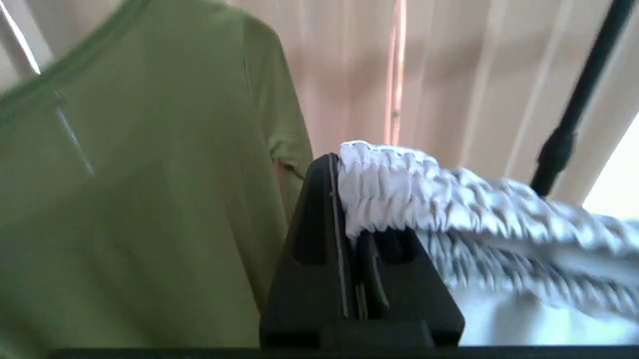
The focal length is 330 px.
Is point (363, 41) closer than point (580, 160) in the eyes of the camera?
Yes

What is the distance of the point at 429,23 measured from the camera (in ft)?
1.875

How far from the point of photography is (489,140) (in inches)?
28.98

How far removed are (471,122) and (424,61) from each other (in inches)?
7.46

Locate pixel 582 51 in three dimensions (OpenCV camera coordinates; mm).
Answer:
(552, -265, 661)

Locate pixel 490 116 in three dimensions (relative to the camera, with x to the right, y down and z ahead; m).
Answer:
(0.382, -0.139, 0.701)

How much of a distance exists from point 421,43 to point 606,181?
738 mm

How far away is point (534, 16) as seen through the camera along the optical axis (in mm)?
595

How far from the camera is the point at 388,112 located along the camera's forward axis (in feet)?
2.140

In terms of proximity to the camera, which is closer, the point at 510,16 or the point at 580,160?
the point at 510,16

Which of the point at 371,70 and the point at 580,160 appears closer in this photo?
the point at 371,70

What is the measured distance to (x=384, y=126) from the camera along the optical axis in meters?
0.668

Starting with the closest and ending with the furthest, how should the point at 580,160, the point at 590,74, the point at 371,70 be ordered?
1. the point at 590,74
2. the point at 371,70
3. the point at 580,160

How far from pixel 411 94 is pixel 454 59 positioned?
10.0cm

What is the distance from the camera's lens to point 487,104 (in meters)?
0.682

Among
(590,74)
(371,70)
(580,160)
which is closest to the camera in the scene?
(590,74)

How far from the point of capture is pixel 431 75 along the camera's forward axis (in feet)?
2.053

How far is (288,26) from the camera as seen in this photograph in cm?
53.8

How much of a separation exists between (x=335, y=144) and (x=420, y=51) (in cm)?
23.6

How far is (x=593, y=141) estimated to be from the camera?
31.63 inches

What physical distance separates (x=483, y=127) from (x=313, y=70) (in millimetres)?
408

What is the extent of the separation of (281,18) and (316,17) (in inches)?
2.26

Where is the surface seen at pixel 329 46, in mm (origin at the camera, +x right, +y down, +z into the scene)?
(26, -232, 564)
